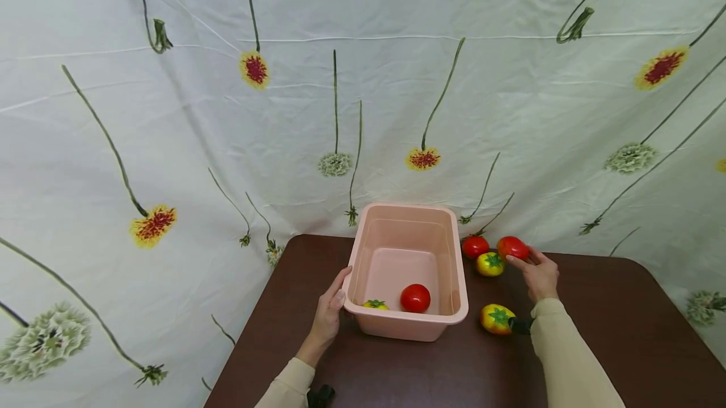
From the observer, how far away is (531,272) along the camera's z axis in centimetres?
58.1

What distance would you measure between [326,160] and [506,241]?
477mm

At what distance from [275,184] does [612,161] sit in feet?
2.412

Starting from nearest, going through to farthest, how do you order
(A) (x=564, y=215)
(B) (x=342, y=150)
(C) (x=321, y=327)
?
(C) (x=321, y=327) < (B) (x=342, y=150) < (A) (x=564, y=215)

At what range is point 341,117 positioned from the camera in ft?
1.715

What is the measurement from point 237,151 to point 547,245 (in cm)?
84.0

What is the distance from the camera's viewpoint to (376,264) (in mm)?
750

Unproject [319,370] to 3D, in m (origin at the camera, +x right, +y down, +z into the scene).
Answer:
(-0.115, 0.371, 0.551)

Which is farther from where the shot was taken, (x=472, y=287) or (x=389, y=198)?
(x=472, y=287)

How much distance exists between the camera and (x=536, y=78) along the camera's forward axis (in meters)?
0.447

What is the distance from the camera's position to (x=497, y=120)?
1.662 feet

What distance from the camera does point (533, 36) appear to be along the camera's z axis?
0.409 metres

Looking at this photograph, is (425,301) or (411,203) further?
(411,203)

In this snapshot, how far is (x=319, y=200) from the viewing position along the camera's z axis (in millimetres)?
713

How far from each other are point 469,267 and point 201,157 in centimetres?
69.9

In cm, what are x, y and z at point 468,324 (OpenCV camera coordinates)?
(21.8, 31.8, 65.2)

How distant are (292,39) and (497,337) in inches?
29.91

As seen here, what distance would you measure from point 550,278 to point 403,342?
34.3 centimetres

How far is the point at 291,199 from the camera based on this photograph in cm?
69.3

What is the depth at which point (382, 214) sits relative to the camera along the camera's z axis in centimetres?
73.9

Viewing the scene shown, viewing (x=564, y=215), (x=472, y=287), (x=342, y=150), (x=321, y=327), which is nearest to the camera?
(x=321, y=327)

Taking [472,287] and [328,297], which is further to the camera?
[472,287]

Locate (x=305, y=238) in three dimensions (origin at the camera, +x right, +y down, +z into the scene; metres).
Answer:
(-0.236, 0.125, 0.899)
